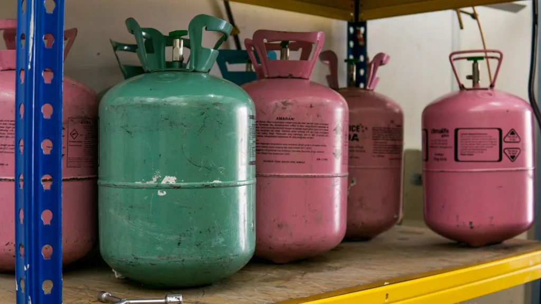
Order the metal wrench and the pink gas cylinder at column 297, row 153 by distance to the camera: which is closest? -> metal wrench
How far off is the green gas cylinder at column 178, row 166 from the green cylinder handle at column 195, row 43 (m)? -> 0.21
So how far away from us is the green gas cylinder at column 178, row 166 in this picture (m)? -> 1.33
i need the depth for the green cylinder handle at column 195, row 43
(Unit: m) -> 1.40
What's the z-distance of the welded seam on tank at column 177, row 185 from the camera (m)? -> 1.33
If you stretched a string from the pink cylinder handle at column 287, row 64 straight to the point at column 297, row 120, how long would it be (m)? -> 0.12
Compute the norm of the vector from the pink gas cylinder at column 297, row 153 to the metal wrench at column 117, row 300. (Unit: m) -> 0.44
